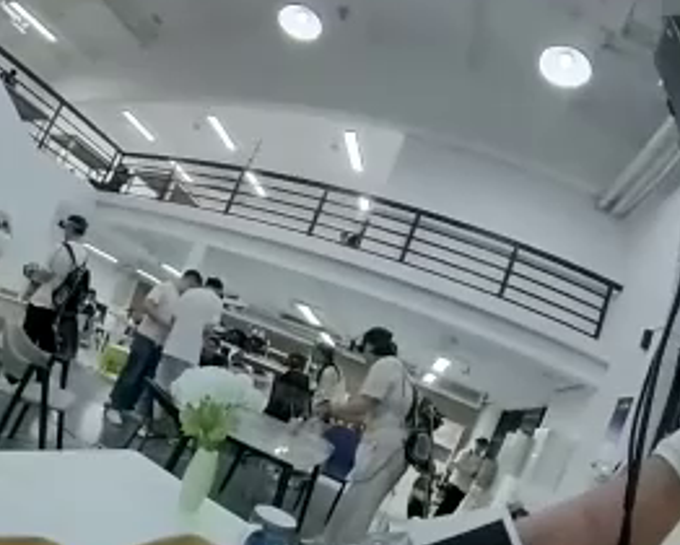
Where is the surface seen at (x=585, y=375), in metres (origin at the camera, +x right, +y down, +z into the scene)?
(2.760, 0.965, 4.031)

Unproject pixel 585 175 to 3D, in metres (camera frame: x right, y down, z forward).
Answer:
(2.920, -1.307, 4.669)

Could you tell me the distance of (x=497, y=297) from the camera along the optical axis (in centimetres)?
438.4

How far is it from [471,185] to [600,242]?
168.2 centimetres

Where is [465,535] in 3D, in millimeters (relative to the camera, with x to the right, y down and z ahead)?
(78, 143, 187)

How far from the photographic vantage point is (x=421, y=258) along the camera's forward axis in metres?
4.685

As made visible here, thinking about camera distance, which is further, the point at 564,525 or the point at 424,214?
the point at 424,214

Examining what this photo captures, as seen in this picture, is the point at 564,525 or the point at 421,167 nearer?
the point at 564,525

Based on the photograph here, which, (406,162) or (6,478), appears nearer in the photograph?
(6,478)

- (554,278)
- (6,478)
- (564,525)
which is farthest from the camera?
(554,278)

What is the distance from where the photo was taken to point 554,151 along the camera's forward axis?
15.258 ft

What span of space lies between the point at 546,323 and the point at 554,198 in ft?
5.210

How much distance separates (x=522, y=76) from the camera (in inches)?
166.07

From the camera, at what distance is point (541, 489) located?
3853 mm

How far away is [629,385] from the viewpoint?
3439mm

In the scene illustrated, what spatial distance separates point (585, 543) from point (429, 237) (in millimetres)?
4647

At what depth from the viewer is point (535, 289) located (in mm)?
4450

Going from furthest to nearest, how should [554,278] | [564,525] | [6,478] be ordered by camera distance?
[554,278] > [6,478] > [564,525]

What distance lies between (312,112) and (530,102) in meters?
2.513

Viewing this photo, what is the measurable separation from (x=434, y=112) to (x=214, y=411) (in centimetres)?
490.6

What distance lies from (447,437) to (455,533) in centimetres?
534.4

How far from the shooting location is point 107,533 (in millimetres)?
408

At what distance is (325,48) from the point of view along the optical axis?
4.572 meters
